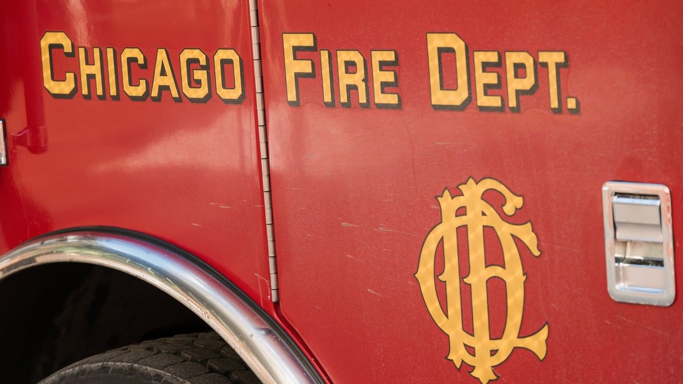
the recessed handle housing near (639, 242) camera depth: 1.36 meters
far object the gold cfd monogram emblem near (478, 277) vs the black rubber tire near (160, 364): The black rubber tire
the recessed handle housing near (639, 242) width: 0.08 meters
